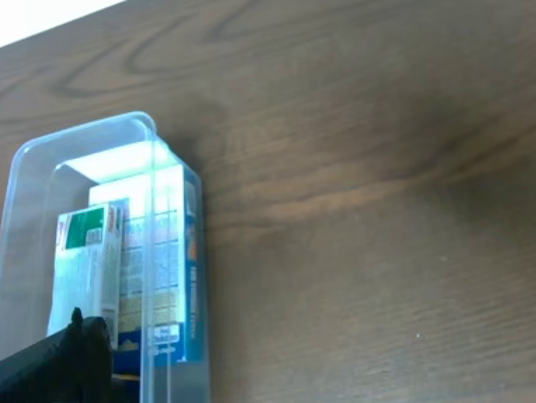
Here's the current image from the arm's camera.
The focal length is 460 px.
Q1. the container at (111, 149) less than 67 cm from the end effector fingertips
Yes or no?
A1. Yes

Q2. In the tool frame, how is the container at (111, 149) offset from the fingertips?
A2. Left: 19.4 cm; down: 5.9 cm; forward: 29.7 cm

